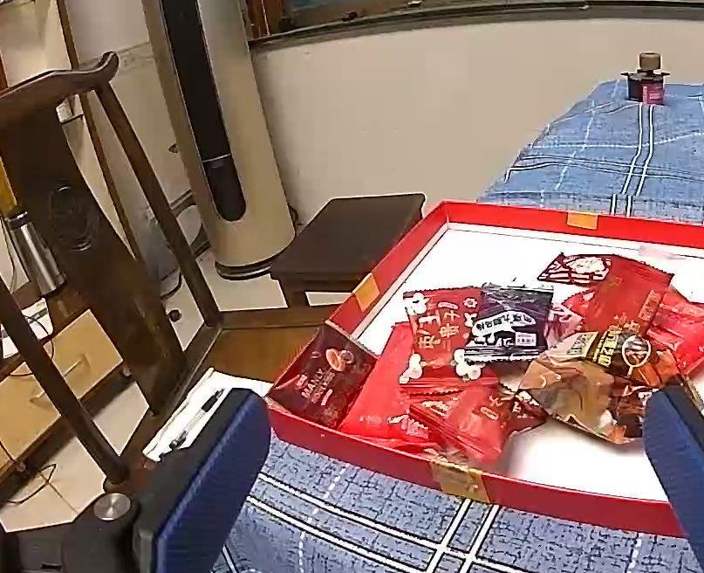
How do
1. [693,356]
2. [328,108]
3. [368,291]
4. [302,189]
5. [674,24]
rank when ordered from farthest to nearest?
[302,189] → [328,108] → [674,24] → [368,291] → [693,356]

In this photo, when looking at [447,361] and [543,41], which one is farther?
[543,41]

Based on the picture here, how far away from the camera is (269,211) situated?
7.028 ft

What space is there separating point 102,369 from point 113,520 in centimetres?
170.4

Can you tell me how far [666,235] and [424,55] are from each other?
4.949 ft

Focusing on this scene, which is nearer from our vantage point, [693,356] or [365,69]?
[693,356]

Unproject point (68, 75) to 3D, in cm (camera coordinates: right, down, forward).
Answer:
(-43.8, -29.5, 67.9)

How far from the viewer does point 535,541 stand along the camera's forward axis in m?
0.22

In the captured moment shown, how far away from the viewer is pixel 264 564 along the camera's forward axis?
27.6cm

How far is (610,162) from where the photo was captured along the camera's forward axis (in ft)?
1.74

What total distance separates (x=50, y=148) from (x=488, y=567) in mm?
740

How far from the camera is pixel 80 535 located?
0.07 m

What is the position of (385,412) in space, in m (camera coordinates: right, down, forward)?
(0.016, 0.067, 0.283)

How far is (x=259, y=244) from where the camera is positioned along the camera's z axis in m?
2.17

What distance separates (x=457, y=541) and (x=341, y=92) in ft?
6.29

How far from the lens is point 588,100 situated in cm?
65.7

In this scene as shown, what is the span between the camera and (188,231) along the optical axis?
7.355 feet

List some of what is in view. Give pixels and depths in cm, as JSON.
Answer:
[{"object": "snacks", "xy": [524, 349], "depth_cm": 27.3}, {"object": "box", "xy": [570, 500], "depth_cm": 21.0}]
